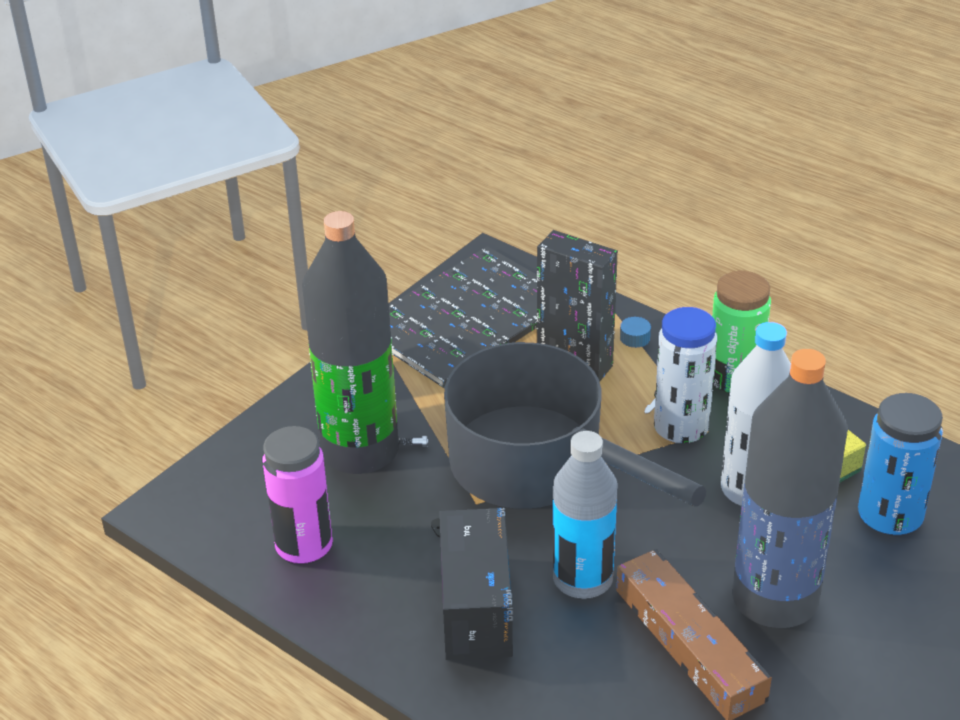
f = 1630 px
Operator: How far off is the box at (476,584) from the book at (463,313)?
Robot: approx. 0.51 m
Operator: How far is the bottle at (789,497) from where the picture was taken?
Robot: approx. 1.51 m
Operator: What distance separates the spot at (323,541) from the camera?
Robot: approx. 1.69 m
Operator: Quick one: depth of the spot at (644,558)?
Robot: approx. 1.65 m
